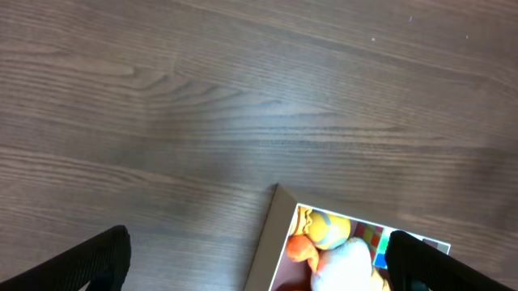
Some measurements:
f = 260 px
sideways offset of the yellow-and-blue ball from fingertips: Right: 8 cm.
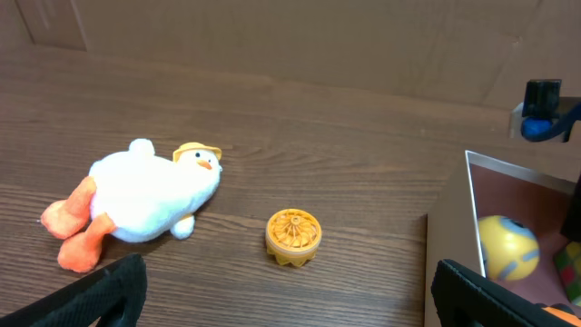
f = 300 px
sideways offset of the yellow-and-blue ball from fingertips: Right: 18 cm.
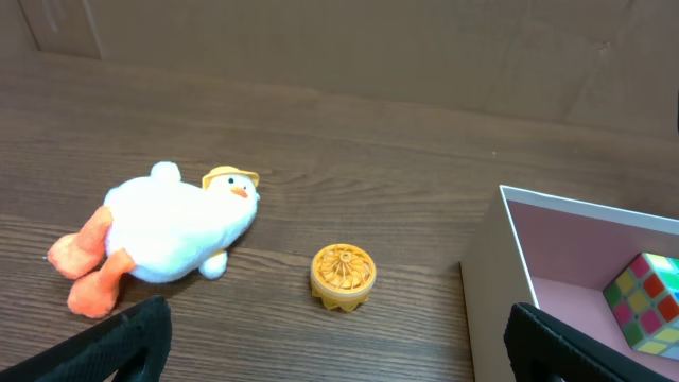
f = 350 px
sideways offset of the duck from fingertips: Left: 12 cm.
